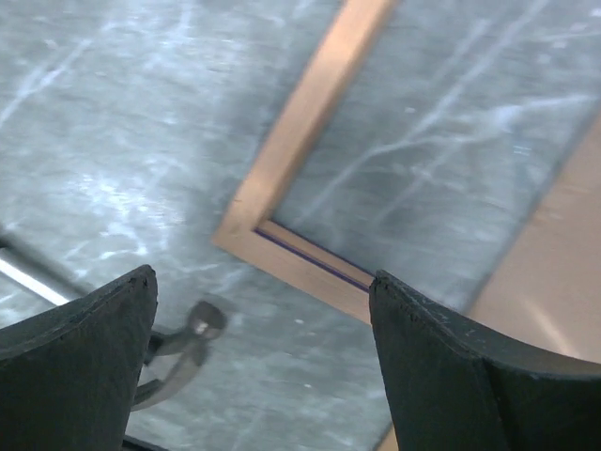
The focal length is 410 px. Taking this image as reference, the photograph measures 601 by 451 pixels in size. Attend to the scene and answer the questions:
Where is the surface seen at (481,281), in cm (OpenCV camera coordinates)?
(10.1, 3.1, 23.1)

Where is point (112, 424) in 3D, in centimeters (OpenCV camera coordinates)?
(-5.1, 5.4, 10.6)

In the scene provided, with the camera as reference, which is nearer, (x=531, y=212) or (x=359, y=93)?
(x=359, y=93)

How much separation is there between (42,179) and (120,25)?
3.28 inches

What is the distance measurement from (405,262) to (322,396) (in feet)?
0.315

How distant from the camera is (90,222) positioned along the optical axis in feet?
0.661

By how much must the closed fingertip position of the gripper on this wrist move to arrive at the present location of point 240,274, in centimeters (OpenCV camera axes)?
(-1.9, 0.8, 6.9)

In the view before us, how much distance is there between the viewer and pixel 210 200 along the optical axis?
20.4 centimetres

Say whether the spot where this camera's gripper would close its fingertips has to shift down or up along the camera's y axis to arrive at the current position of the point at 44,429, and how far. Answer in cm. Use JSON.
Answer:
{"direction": "down", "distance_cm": 2.1}

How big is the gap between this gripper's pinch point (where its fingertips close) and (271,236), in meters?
0.051

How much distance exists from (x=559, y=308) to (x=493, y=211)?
7.5 centimetres

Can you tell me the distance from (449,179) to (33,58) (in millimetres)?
208

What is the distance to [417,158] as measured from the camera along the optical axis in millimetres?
207

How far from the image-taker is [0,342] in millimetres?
75

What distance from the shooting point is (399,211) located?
0.704ft

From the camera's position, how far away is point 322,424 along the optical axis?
0.251 metres

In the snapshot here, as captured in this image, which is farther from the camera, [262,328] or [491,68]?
[262,328]

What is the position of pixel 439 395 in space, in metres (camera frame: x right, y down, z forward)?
(0.029, 0.035, 0.086)

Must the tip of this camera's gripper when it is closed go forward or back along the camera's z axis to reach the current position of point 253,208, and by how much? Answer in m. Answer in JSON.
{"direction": "forward", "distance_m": 0.036}

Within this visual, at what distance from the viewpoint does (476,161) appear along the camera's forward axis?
21.0cm

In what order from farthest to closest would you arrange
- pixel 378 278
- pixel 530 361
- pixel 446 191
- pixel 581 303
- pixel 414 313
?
1. pixel 581 303
2. pixel 446 191
3. pixel 378 278
4. pixel 414 313
5. pixel 530 361

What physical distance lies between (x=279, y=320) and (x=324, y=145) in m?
0.100

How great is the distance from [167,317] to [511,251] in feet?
0.631

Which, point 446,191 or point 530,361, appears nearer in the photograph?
point 530,361

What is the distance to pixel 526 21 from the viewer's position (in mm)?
193

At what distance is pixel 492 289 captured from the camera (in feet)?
0.762

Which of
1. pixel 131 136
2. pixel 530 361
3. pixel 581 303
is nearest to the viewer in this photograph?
pixel 530 361
